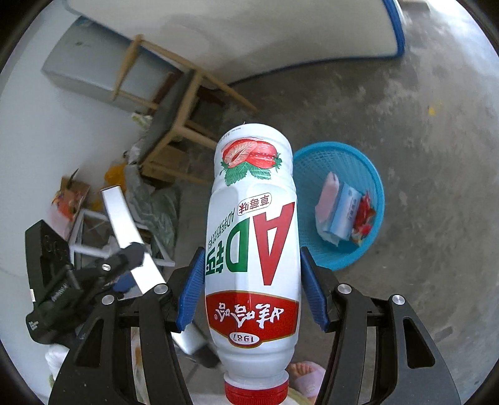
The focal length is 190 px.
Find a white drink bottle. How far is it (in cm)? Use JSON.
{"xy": [253, 237], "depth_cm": 9.8}
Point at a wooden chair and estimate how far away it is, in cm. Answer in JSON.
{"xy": [178, 109], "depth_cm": 52.8}
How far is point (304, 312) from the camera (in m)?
0.521
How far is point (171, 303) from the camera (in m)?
0.069
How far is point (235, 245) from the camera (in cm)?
9.7
